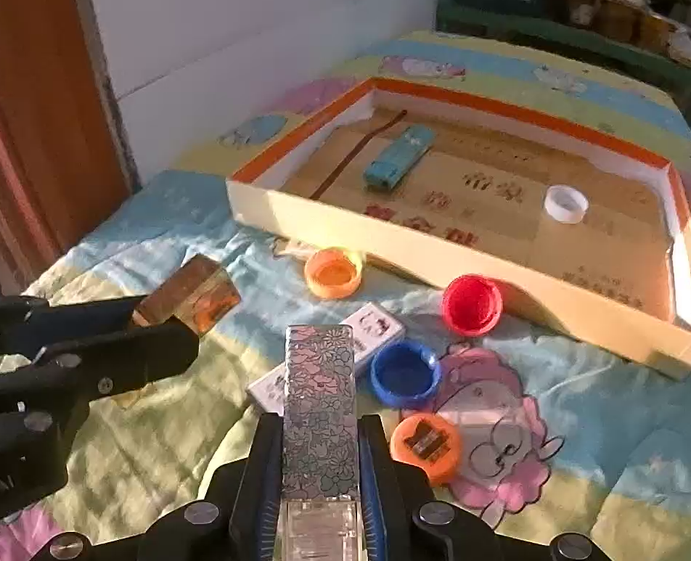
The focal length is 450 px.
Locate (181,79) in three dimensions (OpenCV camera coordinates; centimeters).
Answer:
(-13.8, -17.5, 34.0)

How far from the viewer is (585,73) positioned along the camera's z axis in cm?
59.3

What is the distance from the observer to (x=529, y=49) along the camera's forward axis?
0.67 metres

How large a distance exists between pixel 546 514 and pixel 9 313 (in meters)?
0.22

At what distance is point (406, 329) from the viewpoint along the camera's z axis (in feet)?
0.73

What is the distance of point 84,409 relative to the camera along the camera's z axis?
9.9 centimetres

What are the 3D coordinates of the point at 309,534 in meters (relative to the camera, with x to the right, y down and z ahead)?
(-0.008, 0.060, 0.093)

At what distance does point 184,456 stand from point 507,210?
0.813ft

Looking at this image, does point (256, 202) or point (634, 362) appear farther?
point (256, 202)

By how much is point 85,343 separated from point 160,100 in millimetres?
286

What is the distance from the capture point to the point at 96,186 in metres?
0.30

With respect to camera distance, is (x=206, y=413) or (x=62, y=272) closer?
(x=206, y=413)

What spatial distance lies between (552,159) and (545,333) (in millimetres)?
205

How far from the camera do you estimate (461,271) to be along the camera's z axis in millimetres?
228

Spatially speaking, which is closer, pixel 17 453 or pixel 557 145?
pixel 17 453

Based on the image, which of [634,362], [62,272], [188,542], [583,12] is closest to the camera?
[188,542]

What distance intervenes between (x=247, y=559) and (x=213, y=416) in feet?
0.43

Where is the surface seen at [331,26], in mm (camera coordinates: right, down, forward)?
(-15, -343, 535)

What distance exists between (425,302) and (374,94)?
272 millimetres

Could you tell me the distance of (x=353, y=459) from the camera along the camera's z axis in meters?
0.10

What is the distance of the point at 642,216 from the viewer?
0.29 meters

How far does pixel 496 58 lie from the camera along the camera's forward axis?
602 mm

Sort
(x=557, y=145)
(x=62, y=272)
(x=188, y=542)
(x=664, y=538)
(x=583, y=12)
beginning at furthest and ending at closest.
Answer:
(x=583, y=12)
(x=557, y=145)
(x=62, y=272)
(x=664, y=538)
(x=188, y=542)
